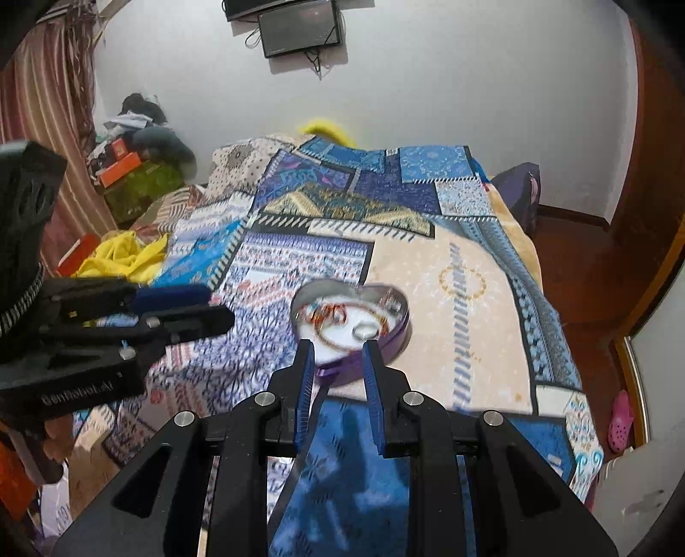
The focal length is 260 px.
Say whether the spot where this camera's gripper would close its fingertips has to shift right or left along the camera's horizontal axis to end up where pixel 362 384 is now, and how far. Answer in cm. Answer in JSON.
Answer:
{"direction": "right", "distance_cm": 2.1}

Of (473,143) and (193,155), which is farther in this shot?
(193,155)

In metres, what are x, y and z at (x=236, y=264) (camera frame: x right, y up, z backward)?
(-0.124, 0.024, -0.320)

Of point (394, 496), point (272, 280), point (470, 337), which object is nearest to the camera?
point (394, 496)

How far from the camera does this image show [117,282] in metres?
0.128

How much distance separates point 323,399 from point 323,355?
0.036 metres

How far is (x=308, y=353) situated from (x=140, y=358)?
7.2 centimetres

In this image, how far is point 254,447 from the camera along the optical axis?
0.057 metres

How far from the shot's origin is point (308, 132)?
1.274 metres

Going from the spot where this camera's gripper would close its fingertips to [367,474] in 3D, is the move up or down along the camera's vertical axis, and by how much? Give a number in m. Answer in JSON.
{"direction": "down", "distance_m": 0.085}

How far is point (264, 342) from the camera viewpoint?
9.26 inches

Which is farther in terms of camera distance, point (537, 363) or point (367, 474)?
point (537, 363)

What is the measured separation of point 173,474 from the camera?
0.043 m

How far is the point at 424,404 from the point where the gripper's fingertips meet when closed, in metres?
0.061

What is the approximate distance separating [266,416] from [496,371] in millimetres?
184

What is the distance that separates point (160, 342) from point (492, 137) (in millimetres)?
1579

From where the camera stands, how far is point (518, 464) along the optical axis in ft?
0.150

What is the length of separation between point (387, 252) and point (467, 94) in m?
1.281

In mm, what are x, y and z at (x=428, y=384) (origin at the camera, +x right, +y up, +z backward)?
(71, -76, -180)

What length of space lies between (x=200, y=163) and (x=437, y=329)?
184.7 cm

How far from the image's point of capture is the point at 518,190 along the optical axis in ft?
3.363

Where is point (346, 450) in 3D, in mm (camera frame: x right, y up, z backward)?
(8, -112, -153)

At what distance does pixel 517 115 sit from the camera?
932 millimetres

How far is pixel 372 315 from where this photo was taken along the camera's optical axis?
0.225 metres

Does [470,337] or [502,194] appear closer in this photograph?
[470,337]

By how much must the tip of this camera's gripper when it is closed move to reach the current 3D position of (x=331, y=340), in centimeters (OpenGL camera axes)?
(-0.3, -0.8, -7.6)

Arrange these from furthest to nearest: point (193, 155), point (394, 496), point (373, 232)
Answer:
point (193, 155), point (373, 232), point (394, 496)
